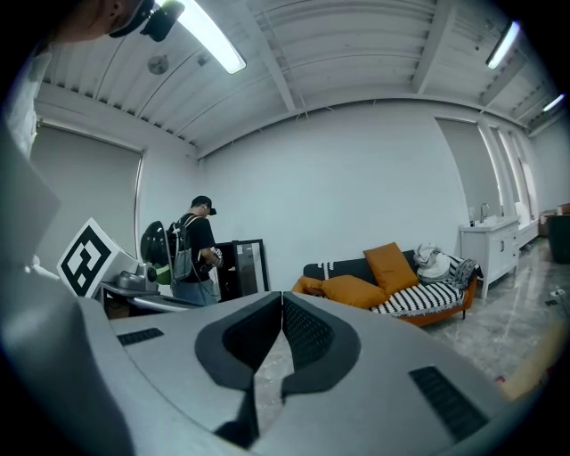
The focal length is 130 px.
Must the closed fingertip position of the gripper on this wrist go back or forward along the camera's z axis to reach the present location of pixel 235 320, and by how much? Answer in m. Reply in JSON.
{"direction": "back", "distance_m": 0.047}

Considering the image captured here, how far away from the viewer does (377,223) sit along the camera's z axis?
1361 mm

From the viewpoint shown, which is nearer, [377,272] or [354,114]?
[377,272]

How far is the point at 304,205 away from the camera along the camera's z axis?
1.648 m

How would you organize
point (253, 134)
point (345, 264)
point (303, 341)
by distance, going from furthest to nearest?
1. point (253, 134)
2. point (345, 264)
3. point (303, 341)

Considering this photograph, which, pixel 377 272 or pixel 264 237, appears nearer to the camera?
pixel 377 272

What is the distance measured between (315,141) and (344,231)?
1.244 m

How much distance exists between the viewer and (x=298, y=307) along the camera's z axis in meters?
0.079

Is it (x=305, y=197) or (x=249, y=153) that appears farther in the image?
(x=249, y=153)

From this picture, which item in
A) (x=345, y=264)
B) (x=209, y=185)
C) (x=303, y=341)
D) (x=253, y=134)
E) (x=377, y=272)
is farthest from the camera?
(x=209, y=185)

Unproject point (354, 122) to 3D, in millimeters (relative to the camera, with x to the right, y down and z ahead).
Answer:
(959, -1428, 1433)

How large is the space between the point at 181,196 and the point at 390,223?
117.76 inches

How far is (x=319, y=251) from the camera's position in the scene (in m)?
1.573

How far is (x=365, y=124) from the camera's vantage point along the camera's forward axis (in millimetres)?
1386

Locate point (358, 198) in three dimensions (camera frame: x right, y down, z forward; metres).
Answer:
(0.864, -0.343, 1.437)

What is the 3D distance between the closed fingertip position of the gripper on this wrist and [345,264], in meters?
1.528

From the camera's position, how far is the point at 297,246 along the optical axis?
1660mm

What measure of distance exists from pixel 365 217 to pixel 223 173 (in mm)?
2228

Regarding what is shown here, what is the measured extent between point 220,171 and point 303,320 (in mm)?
2560

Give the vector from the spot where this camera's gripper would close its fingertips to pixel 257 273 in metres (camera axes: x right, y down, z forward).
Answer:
(-0.333, 0.543, 1.561)

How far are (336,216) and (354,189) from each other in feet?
1.315

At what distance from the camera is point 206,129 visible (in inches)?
68.67

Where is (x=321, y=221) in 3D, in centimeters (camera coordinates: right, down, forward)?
(44.0, -7.5, 157.8)

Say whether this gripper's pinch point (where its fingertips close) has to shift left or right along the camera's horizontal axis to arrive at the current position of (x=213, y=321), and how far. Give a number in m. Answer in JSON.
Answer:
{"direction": "left", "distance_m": 0.028}

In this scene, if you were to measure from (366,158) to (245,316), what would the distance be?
6.281 ft

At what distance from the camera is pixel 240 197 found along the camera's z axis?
196.8 centimetres

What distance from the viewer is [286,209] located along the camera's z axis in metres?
1.723
